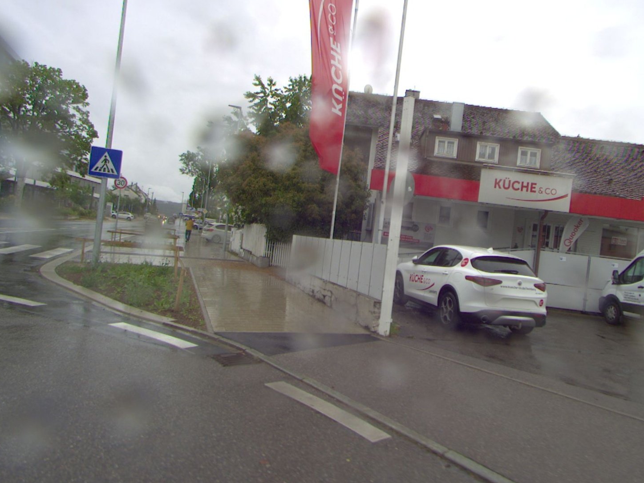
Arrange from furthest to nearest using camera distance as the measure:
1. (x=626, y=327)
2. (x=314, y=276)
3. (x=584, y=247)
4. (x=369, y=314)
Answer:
(x=584, y=247)
(x=626, y=327)
(x=314, y=276)
(x=369, y=314)

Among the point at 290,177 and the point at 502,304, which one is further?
the point at 290,177

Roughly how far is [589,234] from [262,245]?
42.8ft

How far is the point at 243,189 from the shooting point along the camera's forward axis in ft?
52.4

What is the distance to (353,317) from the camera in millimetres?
8117

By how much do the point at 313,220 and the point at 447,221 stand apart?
5.15m

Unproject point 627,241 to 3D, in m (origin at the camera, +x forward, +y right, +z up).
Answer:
(16.76, 12.37, -0.02)

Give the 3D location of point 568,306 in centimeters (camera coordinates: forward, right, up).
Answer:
(1342, 790, -201)

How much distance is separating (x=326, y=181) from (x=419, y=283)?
7.85 metres

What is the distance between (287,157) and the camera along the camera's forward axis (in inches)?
627

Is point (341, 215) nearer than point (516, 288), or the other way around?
point (516, 288)

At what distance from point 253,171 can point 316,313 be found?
8.80m

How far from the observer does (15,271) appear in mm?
11009

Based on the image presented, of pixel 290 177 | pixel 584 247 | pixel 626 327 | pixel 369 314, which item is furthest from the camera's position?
pixel 584 247

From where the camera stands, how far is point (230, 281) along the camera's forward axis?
12223 mm

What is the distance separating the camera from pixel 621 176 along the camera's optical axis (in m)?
17.2

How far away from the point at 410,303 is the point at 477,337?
363 cm

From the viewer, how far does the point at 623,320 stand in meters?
11.5

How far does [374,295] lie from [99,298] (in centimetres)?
497

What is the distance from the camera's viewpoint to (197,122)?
1254cm

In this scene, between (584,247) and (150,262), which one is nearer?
(150,262)

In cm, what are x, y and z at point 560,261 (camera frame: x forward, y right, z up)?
(1345, 765, -61)

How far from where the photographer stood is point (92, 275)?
9720 millimetres
